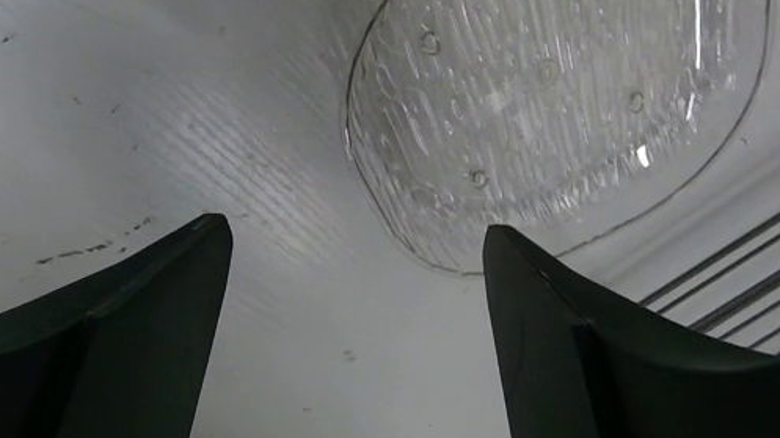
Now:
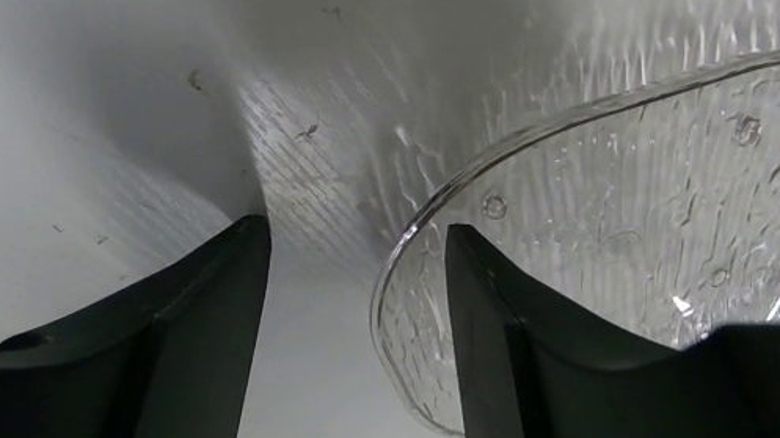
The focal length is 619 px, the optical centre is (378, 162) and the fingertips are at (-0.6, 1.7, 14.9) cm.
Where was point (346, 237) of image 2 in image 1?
[313, 87]
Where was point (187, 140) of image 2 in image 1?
[174, 3]
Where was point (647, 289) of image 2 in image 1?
[579, 122]
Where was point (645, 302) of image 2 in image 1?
[581, 137]
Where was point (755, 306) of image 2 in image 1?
[673, 126]
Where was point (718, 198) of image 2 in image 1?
[615, 23]
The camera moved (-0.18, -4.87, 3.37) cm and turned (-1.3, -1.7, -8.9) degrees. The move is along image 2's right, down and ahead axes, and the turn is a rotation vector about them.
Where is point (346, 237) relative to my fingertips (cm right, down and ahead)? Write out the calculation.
In image 1: (313, 87)
Lens distortion: small
With the camera's turn undone = (313, 87) rotated by (1.3, 1.7, 8.9) degrees = (345, 65)
Shift in y = 65 − 237 = -172 px
Pixels from centre = 65 − 162 = -97 px
Depth = (focal length × move down − pixels from centre × move ahead) ÷ shift = (619 × (-4.87) − (-97) × 3.37) ÷ (-172) = (-3014.53 − (-326.89)) ÷ (-172) = -2687.64 ÷ (-172) = 15.6 cm
Right of the camera = (x − centre x) × depth ÷ focal length = (346 − 378) × 15.6 ÷ 619 = -0.8 cm
Down from the camera = (y − centre y) × depth ÷ focal length = (237 − 162) × 15.6 ÷ 619 = 1.9 cm
Offset = (right, down, depth) − fingertips = (-0.8, 1.9, 15.6) − (-0.6, 1.7, 14.9) = (-0.2, 0.2, 0.7) cm
Between the fingers? yes
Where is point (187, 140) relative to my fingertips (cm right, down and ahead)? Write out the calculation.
In image 1: (174, 3)
Lens distortion: small
With the camera's turn undone = (174, 3) rotated by (1.3, 1.7, 8.9) degrees = (221, -39)
Shift in y = -39 − 140 = -179 px
Pixels from centre = -39 − 162 = -201 px
Depth = (focal length × move down − pixels from centre × move ahead) ÷ shift = (619 × (-4.87) − (-201) × 3.37) ÷ (-179) = (-3014.53 − (-677.37)) ÷ (-179) = -2337.16 ÷ (-179) = 13.1 cm
Right of the camera = (x − centre x) × depth ÷ focal length = (187 − 378) × 13.1 ÷ 619 = -4.0 cm
Down from the camera = (y − centre y) × depth ÷ focal length = (140 − 162) × 13.1 ÷ 619 = -0.5 cm
Offset = (right, down, depth) − fingertips = (-4.0, -0.5, 13.1) − (-0.6, 1.7, 14.9) = (-3.4, -2.2, -1.8) cm
Between the fingers? no
